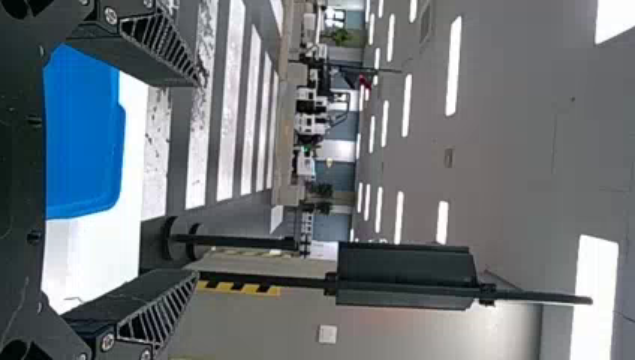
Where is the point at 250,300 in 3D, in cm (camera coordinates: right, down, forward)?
(-46.7, 84.9, 224.2)

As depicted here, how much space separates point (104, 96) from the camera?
409 millimetres

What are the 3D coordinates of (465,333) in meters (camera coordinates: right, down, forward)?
(1.016, 1.076, 2.227)

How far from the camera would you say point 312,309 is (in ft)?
7.35

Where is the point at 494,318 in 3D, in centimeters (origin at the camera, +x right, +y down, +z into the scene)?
(123.2, 97.9, 224.0)

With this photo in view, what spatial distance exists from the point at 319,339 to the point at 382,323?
0.45 m

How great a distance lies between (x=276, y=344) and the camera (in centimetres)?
222.3

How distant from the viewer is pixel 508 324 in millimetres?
2246

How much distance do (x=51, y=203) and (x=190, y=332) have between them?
2183mm

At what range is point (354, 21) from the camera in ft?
32.91

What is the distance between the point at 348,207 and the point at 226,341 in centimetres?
805.9

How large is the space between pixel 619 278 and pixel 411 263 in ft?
4.52

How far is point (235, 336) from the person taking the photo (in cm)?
222.9

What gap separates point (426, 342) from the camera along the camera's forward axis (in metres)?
2.24

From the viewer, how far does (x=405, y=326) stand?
2260 millimetres

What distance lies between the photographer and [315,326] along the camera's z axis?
7.330 feet
